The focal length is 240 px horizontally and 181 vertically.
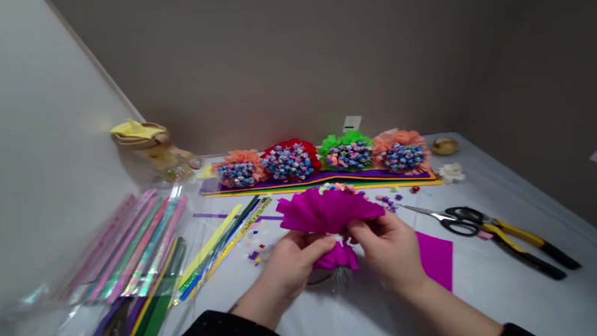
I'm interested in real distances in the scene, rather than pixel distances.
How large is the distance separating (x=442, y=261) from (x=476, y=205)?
0.164 m

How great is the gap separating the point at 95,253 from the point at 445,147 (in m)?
0.741

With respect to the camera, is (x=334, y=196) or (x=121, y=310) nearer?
(x=334, y=196)

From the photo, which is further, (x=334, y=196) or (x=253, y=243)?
(x=253, y=243)

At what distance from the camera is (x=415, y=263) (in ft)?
0.825

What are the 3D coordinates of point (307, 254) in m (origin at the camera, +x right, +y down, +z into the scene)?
(0.011, 0.136, 0.275)

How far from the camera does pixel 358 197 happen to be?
262 millimetres

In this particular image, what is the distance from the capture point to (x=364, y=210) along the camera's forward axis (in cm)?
26.1

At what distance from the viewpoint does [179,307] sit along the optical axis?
0.330 meters

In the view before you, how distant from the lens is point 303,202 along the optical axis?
27.5 centimetres

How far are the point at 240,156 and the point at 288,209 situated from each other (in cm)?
25.8

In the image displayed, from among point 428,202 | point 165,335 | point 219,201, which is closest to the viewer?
point 165,335

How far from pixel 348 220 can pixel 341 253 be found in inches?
2.37

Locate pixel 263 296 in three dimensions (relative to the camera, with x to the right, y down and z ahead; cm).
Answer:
(-3.9, 19.0, 25.9)

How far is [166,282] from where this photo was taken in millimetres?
358

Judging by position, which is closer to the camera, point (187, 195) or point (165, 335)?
point (165, 335)

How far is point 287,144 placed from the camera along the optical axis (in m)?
0.498

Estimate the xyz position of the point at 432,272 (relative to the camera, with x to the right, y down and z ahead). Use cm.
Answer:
(19.2, 20.0, 32.8)

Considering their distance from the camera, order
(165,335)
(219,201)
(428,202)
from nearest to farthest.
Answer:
(165,335)
(428,202)
(219,201)

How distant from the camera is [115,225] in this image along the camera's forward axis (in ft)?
1.465

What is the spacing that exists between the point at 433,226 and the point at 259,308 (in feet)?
1.027

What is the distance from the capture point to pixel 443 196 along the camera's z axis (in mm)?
447

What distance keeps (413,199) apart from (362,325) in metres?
0.282
